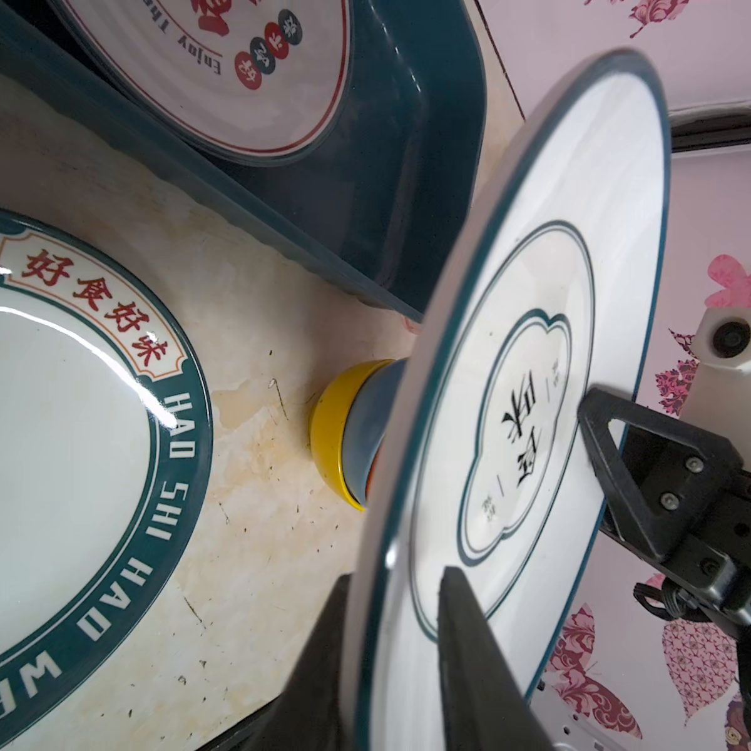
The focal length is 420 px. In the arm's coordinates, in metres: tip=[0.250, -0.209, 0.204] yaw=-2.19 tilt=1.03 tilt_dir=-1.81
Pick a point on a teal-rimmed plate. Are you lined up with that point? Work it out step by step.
Teal-rimmed plate: pixel (0, 410)
Going straight down, the gripper lands at: (52, 447)
Gap right in the image ≈ -0.016 m
Gap up in the image ≈ 0.019 m
Image right, in the arm's axes = (cos(yaw), sin(yaw)) = (cos(-2.19), sin(-2.19)) = (-0.580, -0.814)
Image up, in the arm's axes = (-sin(yaw), cos(yaw)) = (0.814, -0.580)
Move = gap right × image right + gap up × image up = -0.016 × (-0.580, -0.814) + 0.019 × (0.814, -0.580) = (0.025, 0.002) m
Goal = tip + move = (0.250, -0.209) + (0.025, 0.002) = (0.275, -0.207) m
Length of the move = √(0.025² + 0.002²) = 0.025 m
Lined up (within 0.02 m)? 0.025 ≥ 0.02, so no
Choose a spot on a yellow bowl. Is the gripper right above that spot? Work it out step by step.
Yellow bowl: pixel (330, 415)
Going straight down, the gripper lands at: (52, 447)
Gap right in the image ≈ 0.152 m
Gap up in the image ≈ -0.017 m (as if seen from straight overhead; perspective puts the point's pixel above the landing spot)
Image right, in the arm's axes = (cos(yaw), sin(yaw)) = (cos(-2.19), sin(-2.19)) = (-0.580, -0.814)
Image up, in the arm's axes = (-sin(yaw), cos(yaw)) = (0.814, -0.580)
Move = gap right × image right + gap up × image up = 0.152 × (-0.580, -0.814) + (-0.017) × (0.814, -0.580) = (-0.102, -0.114) m
Goal = tip + move = (0.250, -0.209) + (-0.102, -0.114) = (0.148, -0.323) m
Length of the move = √((-0.102)² + (-0.114)²) = 0.153 m
Lined up (within 0.02 m)? 0.153 ≥ 0.02, so no
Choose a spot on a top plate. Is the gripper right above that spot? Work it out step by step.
Top plate: pixel (238, 69)
Going straight down, the gripper lands at: (52, 447)
Gap right in the image ≈ 0.101 m
Gap up in the image ≈ 0.184 m
Image right, in the arm's axes = (cos(yaw), sin(yaw)) = (cos(-2.19), sin(-2.19)) = (-0.580, -0.814)
Image up, in the arm's axes = (-sin(yaw), cos(yaw)) = (0.814, -0.580)
Move = gap right × image right + gap up × image up = 0.101 × (-0.580, -0.814) + 0.184 × (0.814, -0.580) = (0.091, -0.189) m
Goal = tip + move = (0.250, -0.209) + (0.091, -0.189) = (0.341, -0.398) m
Length of the move = √(0.091² + (-0.189)²) = 0.210 m
Lined up (within 0.02 m)? 0.210 ≥ 0.02, so no
